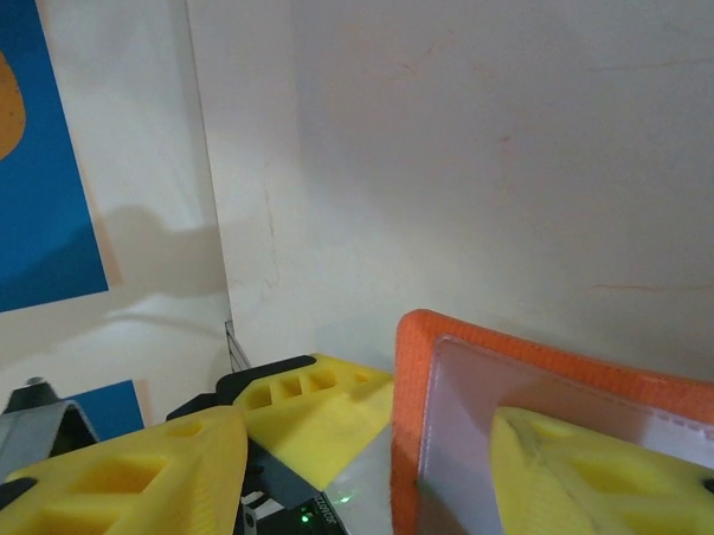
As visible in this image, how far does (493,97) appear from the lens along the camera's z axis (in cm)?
12.6

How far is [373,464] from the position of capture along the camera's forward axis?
0.260m

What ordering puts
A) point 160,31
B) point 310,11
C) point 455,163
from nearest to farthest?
1. point 455,163
2. point 310,11
3. point 160,31

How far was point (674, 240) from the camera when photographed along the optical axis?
0.091 meters

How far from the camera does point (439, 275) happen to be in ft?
0.541

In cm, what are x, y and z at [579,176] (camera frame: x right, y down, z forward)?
(5.2, -2.1, 10.7)

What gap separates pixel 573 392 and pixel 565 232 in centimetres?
4.4

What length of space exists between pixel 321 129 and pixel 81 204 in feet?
1.247

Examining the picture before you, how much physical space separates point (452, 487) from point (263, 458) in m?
0.090

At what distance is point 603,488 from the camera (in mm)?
73

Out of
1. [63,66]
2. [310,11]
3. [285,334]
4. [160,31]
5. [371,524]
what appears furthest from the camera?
[160,31]

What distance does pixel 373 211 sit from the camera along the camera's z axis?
20.0 cm

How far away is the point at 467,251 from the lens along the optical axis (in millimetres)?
150

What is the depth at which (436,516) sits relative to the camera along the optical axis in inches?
4.59

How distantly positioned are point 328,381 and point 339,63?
0.134m

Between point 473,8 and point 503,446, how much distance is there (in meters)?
0.111

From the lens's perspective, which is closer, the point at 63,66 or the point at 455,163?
the point at 455,163

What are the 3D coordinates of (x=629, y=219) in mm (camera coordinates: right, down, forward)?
(59, -10, 99)

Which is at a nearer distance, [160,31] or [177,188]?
[160,31]

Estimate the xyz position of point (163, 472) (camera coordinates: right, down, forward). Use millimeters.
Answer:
(-28, 29, 66)

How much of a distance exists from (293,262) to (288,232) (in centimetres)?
2.0

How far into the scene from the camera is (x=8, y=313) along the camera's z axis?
1.609ft

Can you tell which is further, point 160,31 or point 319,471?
point 160,31
